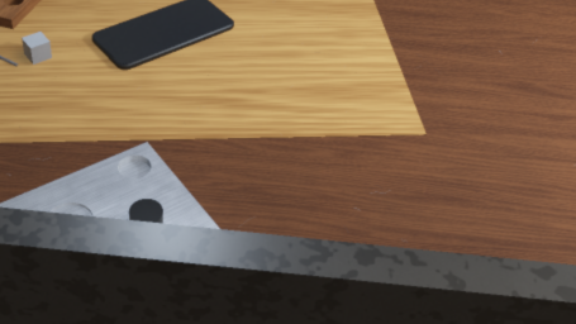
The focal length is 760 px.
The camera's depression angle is 45°.
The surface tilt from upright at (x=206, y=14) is 90°.
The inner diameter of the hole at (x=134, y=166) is 1.2 in.
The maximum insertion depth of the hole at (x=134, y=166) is 0.3 in.
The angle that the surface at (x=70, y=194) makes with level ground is 0°.
